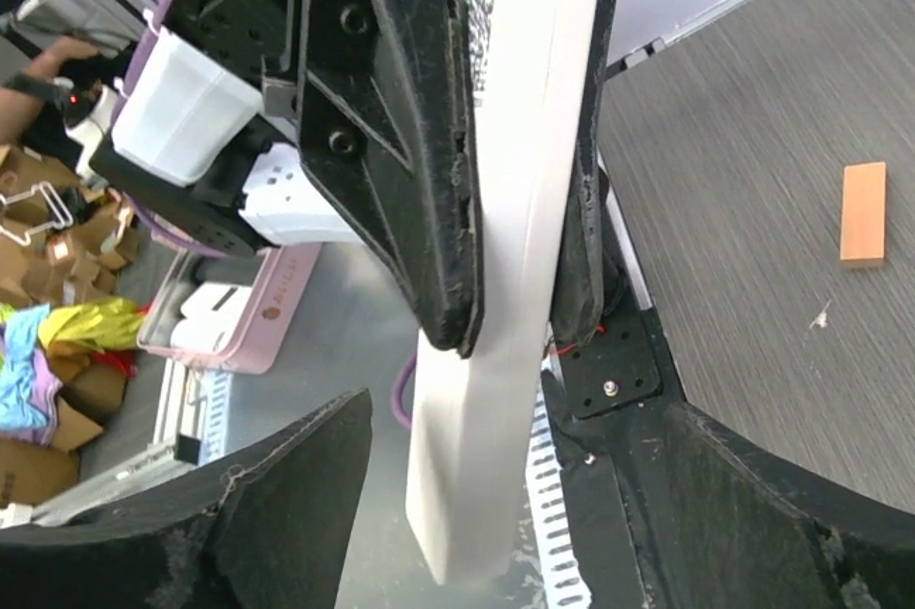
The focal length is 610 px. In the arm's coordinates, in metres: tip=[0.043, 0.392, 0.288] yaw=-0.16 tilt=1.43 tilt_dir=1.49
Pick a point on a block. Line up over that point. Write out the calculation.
Block: at (864, 176)
Spot straight below the gripper: (513, 409)
Gap right in the picture ≈ 0.129 m
Gap up in the picture ≈ 0.244 m
Picture right, in the arm's axes = (cos(yaw), sin(yaw)) = (cos(-0.16), sin(-0.16)) = (0.987, -0.159)
Picture up, in the arm's axes = (-sin(yaw), cos(yaw)) = (0.159, 0.987)
Move = gap right · picture right + gap up · picture up = 0.129 · (0.987, -0.159) + 0.244 · (0.159, 0.987) = (0.166, 0.220) m
New position = tip + move = (0.043, 0.392) + (0.166, 0.220) = (0.209, 0.612) m
Distance to move = √(0.166² + 0.220²) = 0.276 m
Lined up before the move (within 0.02 m)? 0.276 ≥ 0.02, so no
